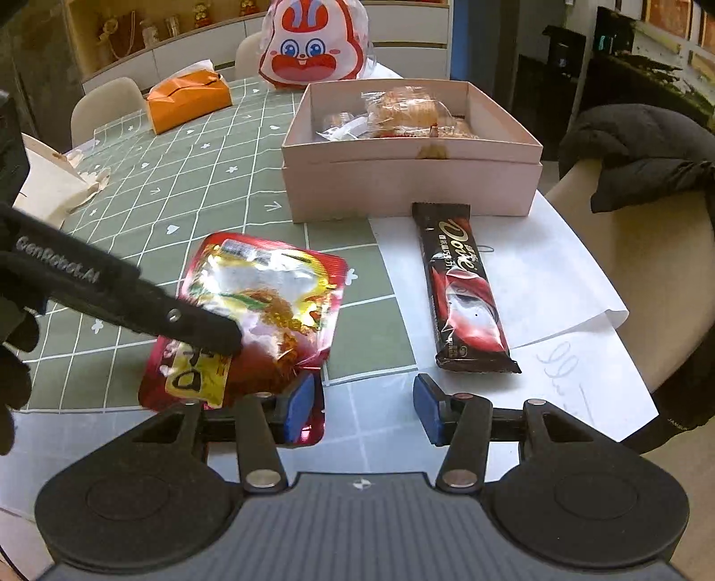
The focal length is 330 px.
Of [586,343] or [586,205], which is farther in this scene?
[586,205]

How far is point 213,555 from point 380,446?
0.12m

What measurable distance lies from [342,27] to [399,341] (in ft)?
1.80

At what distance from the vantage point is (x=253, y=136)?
0.39m

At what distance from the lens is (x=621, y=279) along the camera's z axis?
1.453ft

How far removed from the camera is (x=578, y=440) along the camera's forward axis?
6.4 centimetres

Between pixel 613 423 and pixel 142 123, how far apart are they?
2.885 ft

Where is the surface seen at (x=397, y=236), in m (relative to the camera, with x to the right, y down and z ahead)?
(0.026, -0.049, 0.243)

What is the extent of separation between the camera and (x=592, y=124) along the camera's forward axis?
42.1 cm

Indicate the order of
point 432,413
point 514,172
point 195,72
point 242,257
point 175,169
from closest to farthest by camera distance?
1. point 432,413
2. point 242,257
3. point 514,172
4. point 175,169
5. point 195,72

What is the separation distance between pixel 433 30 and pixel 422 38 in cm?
6.4

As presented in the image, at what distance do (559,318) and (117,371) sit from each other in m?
0.29

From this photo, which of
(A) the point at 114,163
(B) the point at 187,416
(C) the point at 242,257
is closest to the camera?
(B) the point at 187,416

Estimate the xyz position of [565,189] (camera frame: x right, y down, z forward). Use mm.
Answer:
(397, -220, 538)

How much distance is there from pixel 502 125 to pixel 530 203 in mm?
89

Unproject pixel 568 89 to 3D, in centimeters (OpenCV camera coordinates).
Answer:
(134.3, -138.1, 152.7)

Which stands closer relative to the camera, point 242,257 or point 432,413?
point 432,413

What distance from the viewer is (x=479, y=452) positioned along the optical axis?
0.211ft

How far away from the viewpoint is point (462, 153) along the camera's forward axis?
21.7cm

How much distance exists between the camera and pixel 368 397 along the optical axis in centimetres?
16.7

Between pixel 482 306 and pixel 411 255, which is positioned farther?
pixel 411 255

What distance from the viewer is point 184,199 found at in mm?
299

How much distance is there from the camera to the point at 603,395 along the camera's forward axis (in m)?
0.16
